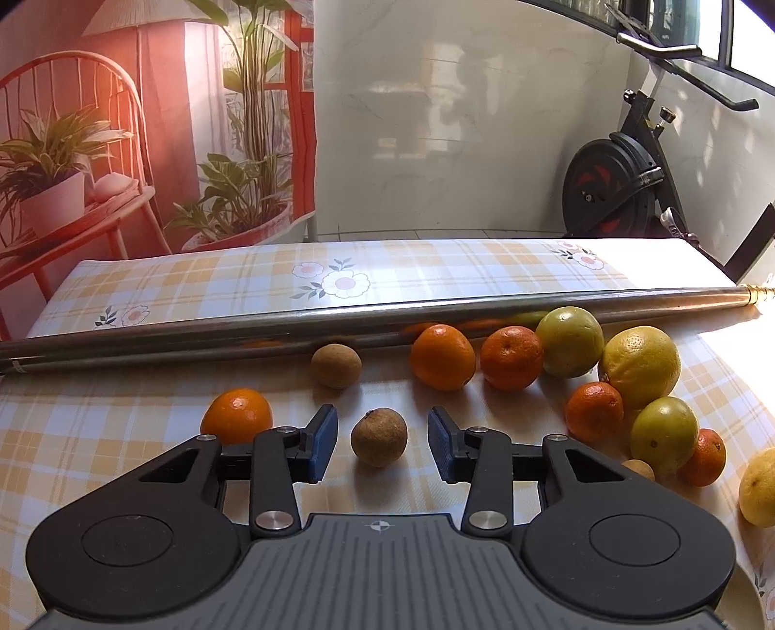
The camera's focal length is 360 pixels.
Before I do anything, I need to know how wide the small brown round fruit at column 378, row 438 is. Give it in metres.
0.029 m or so.
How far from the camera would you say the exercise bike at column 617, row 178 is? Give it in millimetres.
Looks like 944 mm.
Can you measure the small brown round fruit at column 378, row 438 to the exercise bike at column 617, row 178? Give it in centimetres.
Straight line: 123.8 cm.
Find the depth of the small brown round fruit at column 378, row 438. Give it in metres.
It's about 0.163 m away.
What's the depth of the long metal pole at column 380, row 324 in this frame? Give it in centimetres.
22.4 cm, roughly.
